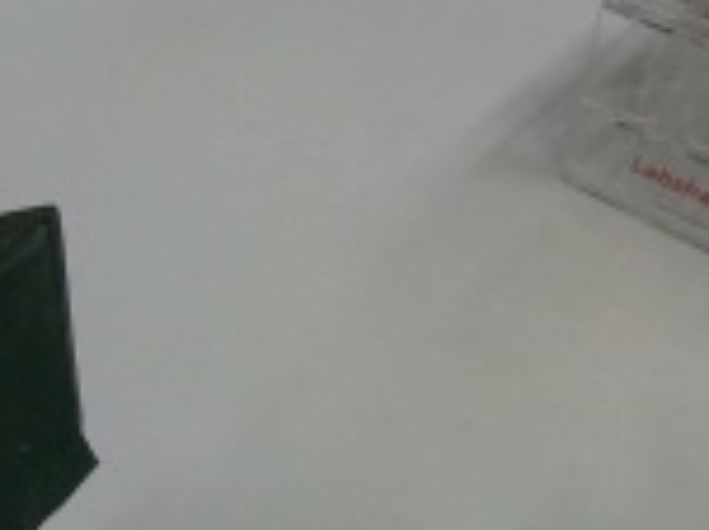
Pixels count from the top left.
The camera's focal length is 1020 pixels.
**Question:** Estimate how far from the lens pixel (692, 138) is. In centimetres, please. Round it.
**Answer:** 31

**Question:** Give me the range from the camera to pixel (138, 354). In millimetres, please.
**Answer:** 282

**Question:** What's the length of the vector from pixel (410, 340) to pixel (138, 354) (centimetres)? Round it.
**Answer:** 7

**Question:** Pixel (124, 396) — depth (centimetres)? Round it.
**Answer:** 27

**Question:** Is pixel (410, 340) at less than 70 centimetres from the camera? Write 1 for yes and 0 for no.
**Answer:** 1

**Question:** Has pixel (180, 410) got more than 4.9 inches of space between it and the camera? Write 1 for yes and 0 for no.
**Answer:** 1

